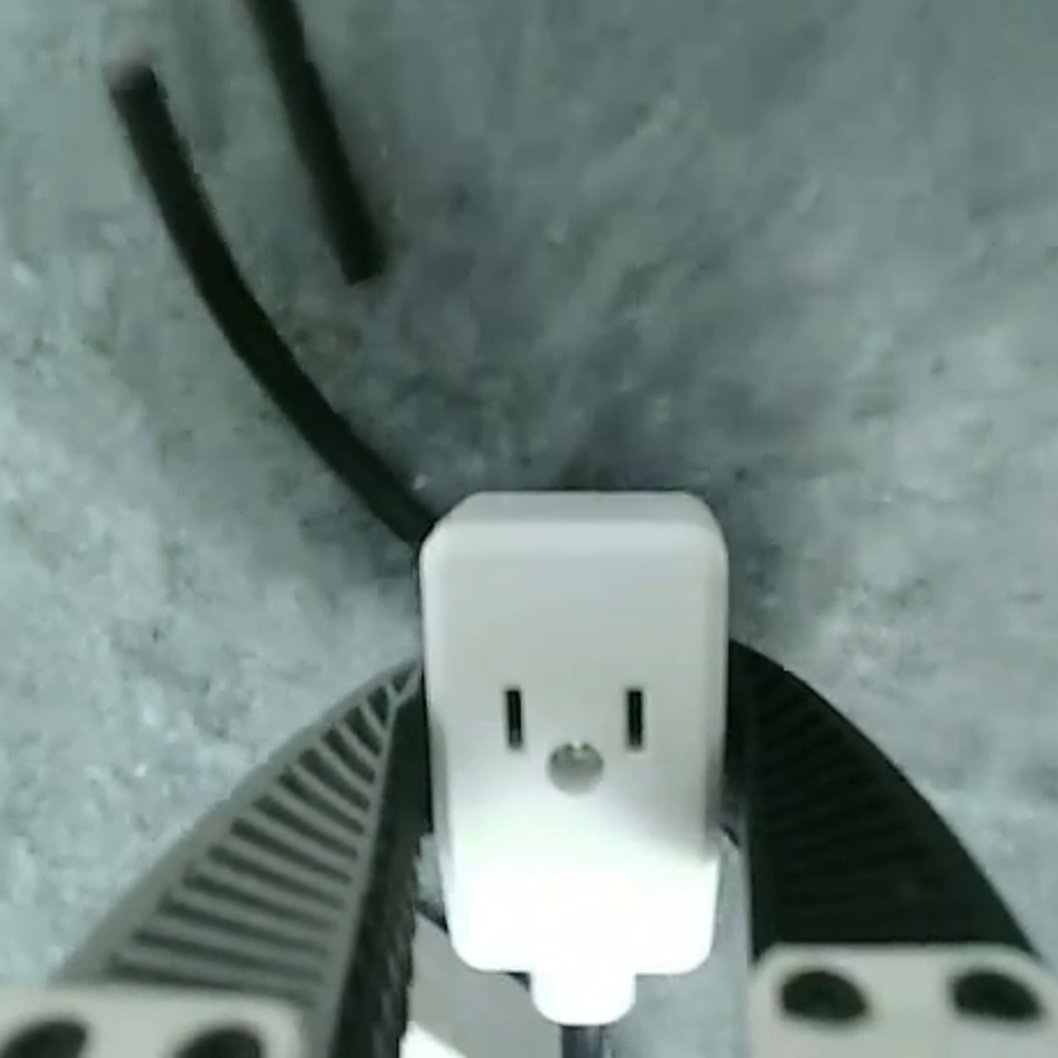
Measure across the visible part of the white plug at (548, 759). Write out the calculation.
Real size ≈ 3.1 cm
Endpoints: (432, 759), (720, 759)
Apparent size = 720 - 432 = 288 px
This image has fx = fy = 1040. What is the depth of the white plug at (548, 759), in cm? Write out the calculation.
Distance from the camera = focal length × real size / apparent size = 1040 × 3.1 / 288 = 11.2 cm
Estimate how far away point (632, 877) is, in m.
0.115
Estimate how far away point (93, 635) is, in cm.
15.5
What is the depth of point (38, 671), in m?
0.160
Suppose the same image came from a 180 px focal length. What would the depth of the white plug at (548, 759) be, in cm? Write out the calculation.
Distance from the camera = focal length × real size / apparent size = 180 × 3.1 / 288 = 1.9 cm
